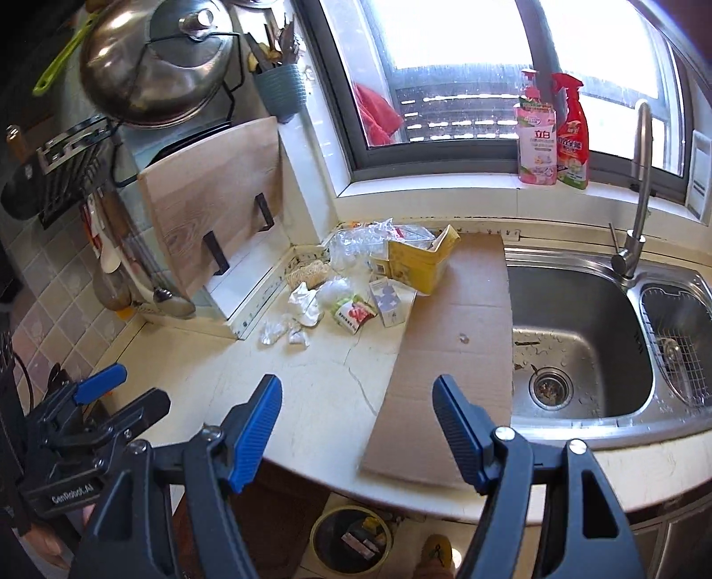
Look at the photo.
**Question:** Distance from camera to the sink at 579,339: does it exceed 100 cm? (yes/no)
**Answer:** No.

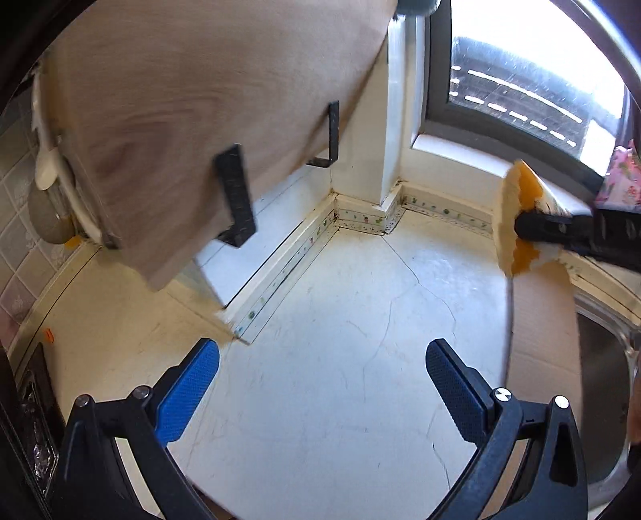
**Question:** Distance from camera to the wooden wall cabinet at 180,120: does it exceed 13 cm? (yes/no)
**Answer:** No.

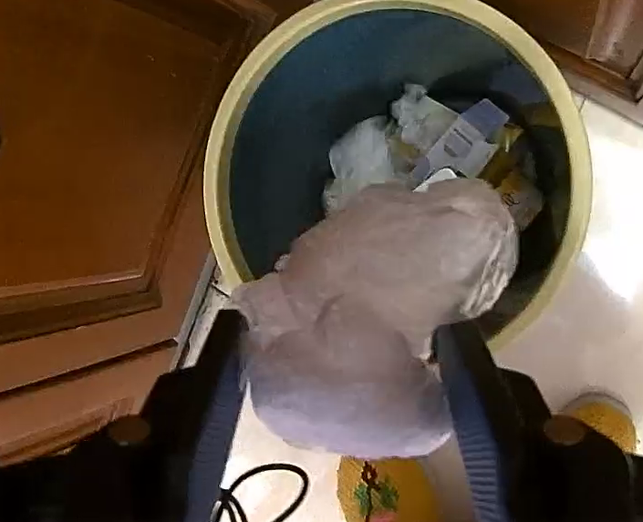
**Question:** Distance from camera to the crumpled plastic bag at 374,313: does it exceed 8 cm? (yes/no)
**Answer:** Yes.

